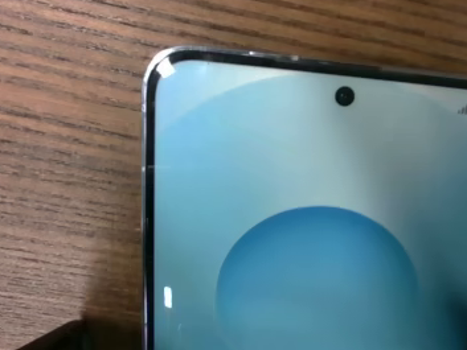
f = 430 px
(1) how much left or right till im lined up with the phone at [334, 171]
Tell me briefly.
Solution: 0.008 m right, approximately.
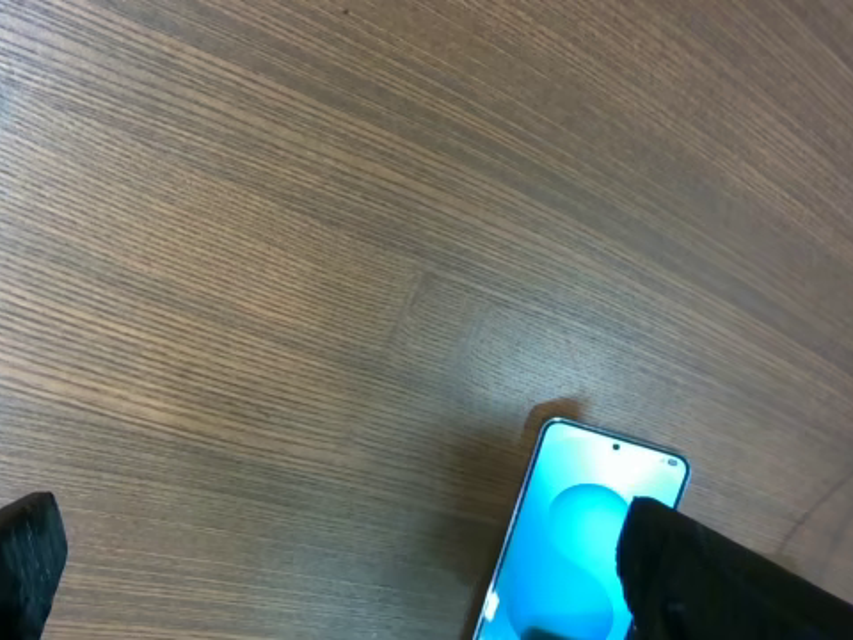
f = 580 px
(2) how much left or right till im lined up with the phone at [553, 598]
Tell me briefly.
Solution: 0.104 m right, approximately.
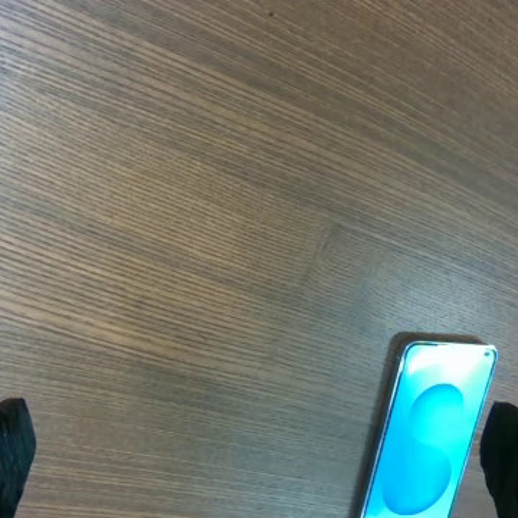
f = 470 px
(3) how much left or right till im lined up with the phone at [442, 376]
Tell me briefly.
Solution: 0.109 m right, approximately.
